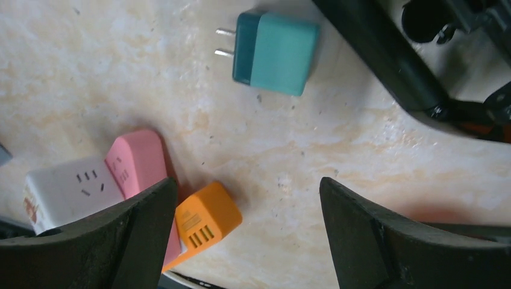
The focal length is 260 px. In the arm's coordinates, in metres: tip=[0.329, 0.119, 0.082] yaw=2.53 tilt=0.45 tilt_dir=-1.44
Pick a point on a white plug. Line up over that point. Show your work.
White plug: pixel (72, 189)
Going straight down, the gripper lands at: (276, 130)
Gap right in the image ≈ -0.155 m
Gap up in the image ≈ -0.046 m
Image right, in the arm's axes = (cos(yaw), sin(yaw)) = (cos(2.53), sin(2.53)) = (-0.819, 0.574)
Image up, in the arm's axes = (-sin(yaw), cos(yaw)) = (-0.574, -0.819)
Move = gap right × image right + gap up × image up = -0.155 × (-0.819, 0.574) + (-0.046) × (-0.574, -0.819) = (0.153, -0.051) m
Goal = tip + move = (0.329, 0.119) + (0.153, -0.051) = (0.482, 0.068) m
Distance to move = √(0.153² + (-0.051)²) = 0.161 m
Lined up already (within 0.02 m)? 0.161 ≥ 0.02, so no
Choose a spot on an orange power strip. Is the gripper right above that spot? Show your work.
Orange power strip: pixel (208, 215)
Going straight down, the gripper lands at: (276, 130)
Gap right in the image ≈ -0.050 m
Gap up in the image ≈ -0.075 m
Image right, in the arm's axes = (cos(yaw), sin(yaw)) = (cos(2.53), sin(2.53)) = (-0.819, 0.574)
Image up, in the arm's axes = (-sin(yaw), cos(yaw)) = (-0.574, -0.819)
Move = gap right × image right + gap up × image up = -0.050 × (-0.819, 0.574) + (-0.075) × (-0.574, -0.819) = (0.084, 0.033) m
Goal = tip + move = (0.329, 0.119) + (0.084, 0.033) = (0.413, 0.152) m
Distance to move = √(0.084² + 0.033²) = 0.090 m
Lined up (within 0.02 m)? 0.090 ≥ 0.02, so no
